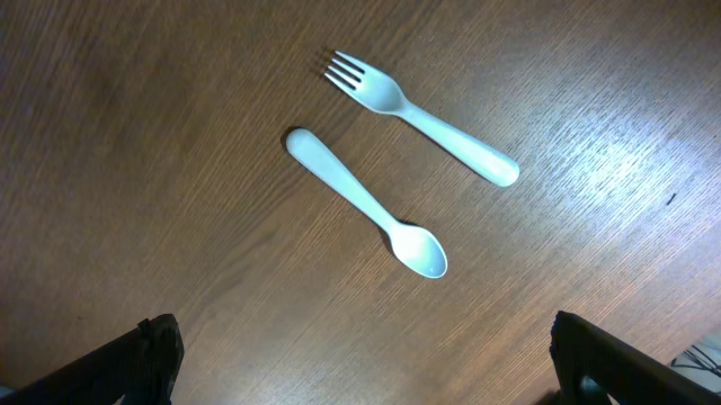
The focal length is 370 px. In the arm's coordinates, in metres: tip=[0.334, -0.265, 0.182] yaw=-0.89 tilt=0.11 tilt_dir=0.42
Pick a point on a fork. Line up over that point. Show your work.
Fork: pixel (372, 88)
Going straight down, the gripper lands at: (351, 166)
Offset right in the picture ~ 0.013 m
Offset up in the picture ~ 0.056 m
Picture right, in the arm's axes = (cos(yaw), sin(yaw)) = (cos(-0.89), sin(-0.89)) = (0.629, -0.777)
Picture up, in the arm's axes = (-sin(yaw), cos(yaw)) = (0.777, 0.629)
Move = offset right * picture right + offset up * picture up = 0.013 * (0.629, -0.777) + 0.056 * (0.777, 0.629) = (0.052, 0.025) m
Goal = tip + move = (0.334, -0.265) + (0.052, 0.025) = (0.386, -0.240) m
Distance to move = sqrt(0.052**2 + 0.025**2) = 0.058 m
Lined up already (within 0.02 m)? 0.058 >= 0.02, so no
